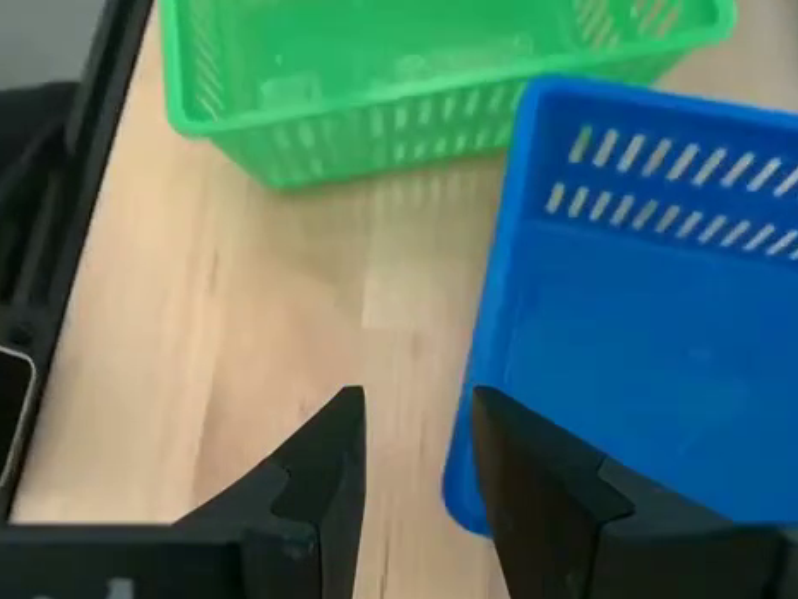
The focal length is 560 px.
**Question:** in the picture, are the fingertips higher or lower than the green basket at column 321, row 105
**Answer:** lower

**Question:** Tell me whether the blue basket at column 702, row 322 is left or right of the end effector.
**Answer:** right

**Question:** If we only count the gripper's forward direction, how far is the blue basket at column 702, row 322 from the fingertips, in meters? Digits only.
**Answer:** 0.069

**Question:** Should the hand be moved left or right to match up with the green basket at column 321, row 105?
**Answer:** left

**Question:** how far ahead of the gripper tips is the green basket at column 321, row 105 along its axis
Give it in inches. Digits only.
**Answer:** 2.3

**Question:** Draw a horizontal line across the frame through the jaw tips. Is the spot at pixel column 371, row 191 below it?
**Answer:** no

